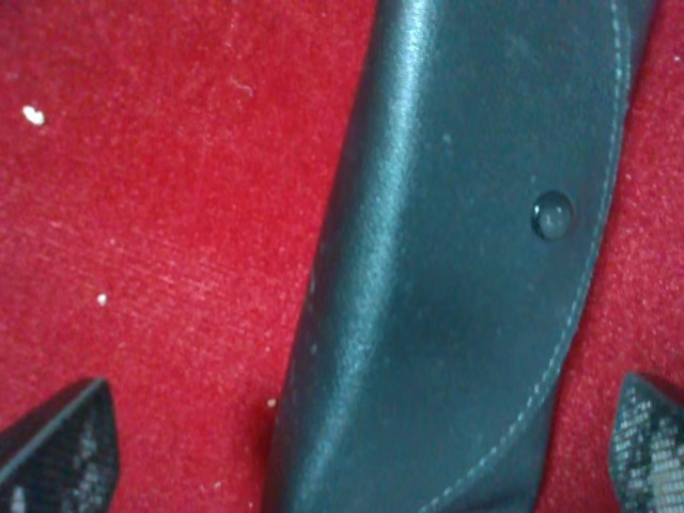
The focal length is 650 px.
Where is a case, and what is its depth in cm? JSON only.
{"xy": [470, 235], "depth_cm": 13.5}
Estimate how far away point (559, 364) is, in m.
0.149
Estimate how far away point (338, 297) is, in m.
0.136
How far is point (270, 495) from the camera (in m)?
0.148
